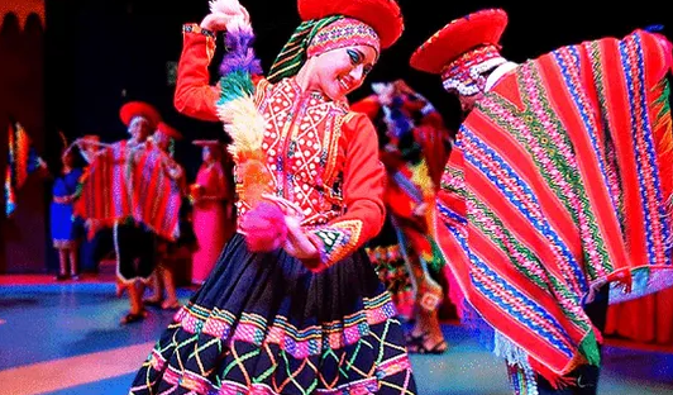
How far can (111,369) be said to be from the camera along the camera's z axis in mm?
4135

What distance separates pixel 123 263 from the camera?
565cm

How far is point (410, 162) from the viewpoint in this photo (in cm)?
462

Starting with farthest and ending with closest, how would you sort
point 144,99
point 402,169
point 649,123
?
point 144,99
point 402,169
point 649,123

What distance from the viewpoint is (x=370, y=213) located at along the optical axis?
1.91 meters

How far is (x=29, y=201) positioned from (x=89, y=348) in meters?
3.97

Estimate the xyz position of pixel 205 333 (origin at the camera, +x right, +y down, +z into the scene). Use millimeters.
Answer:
(-355, 368, 1967)

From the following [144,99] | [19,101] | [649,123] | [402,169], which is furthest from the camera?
[144,99]

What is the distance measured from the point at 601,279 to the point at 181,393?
117 cm

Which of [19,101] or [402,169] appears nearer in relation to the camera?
[402,169]

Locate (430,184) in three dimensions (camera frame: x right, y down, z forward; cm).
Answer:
(59, -8, 459)

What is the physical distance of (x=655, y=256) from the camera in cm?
203

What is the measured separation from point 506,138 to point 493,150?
1.8 inches

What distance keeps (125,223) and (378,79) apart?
2305 mm

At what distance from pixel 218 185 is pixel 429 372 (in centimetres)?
392

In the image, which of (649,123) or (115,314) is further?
(115,314)

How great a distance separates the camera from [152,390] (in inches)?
79.8

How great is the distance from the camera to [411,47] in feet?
18.9

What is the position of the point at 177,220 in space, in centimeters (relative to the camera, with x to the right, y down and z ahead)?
(-131, 19, 600)

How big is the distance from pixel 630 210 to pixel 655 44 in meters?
0.45

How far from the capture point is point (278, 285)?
6.56 ft

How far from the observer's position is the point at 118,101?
7.46 meters
